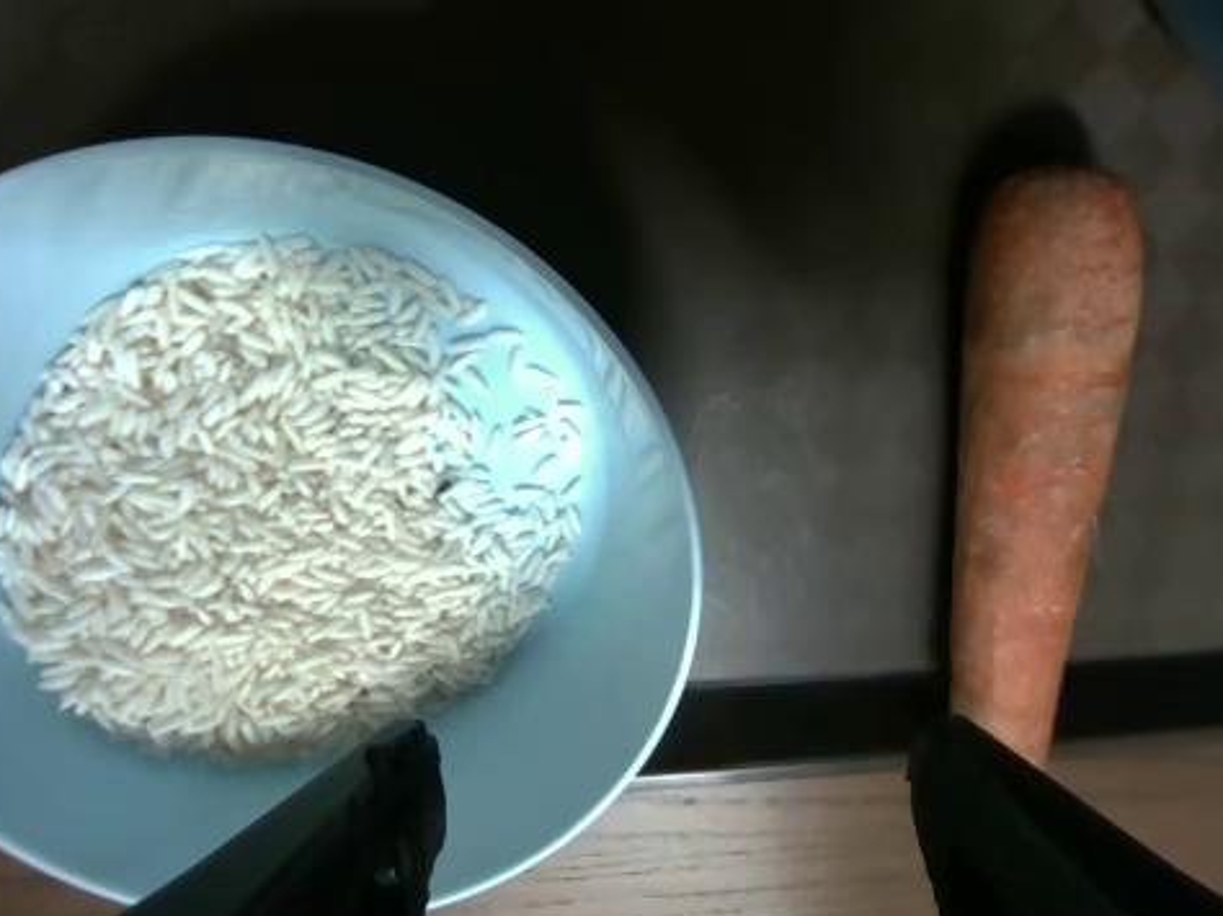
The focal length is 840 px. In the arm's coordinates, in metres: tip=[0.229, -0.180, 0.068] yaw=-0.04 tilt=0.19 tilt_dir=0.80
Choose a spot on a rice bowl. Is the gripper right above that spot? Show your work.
Rice bowl: at (643, 592)
Spot straight below the gripper: (628, 584)
Error right in the picture: about 0.003 m
Error up in the picture: about -0.001 m
Picture right, in the arm's axes = (cos(yaw), sin(yaw)) = (cos(-0.04), sin(-0.04)) = (0.999, -0.040)
Picture up, in the arm's axes = (-sin(yaw), cos(yaw)) = (0.040, 0.999)
Move = error right * picture right + error up * picture up = 0.003 * (0.999, -0.040) + (-0.001) * (0.040, 0.999) = (0.003, -0.001) m
Target = tip + move = (0.229, -0.180) + (0.003, -0.001) = (0.232, -0.181) m
Distance to move = sqrt(0.003^2 + (-0.001)^2) = 0.003 m
Lined up (within 0.02 m)? 0.003 < 0.02, so yes
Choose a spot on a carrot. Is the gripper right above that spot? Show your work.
Carrot: at (1038, 439)
Spot straight below the gripper: (628, 584)
Error right in the picture: about 0.070 m
Error up in the picture: about 0.023 m
Picture right, in the arm's axes = (cos(yaw), sin(yaw)) = (cos(-0.04), sin(-0.04)) = (0.999, -0.040)
Picture up, in the arm's axes = (-sin(yaw), cos(yaw)) = (0.040, 0.999)
Move = error right * picture right + error up * picture up = 0.070 * (0.999, -0.040) + 0.023 * (0.040, 0.999) = (0.071, 0.020) m
Target = tip + move = (0.229, -0.180) + (0.071, 0.020) = (0.300, -0.160) m
Distance to move = sqrt(0.071^2 + 0.020^2) = 0.074 m
Lined up (within 0.02 m)? 0.074 >= 0.02, so no
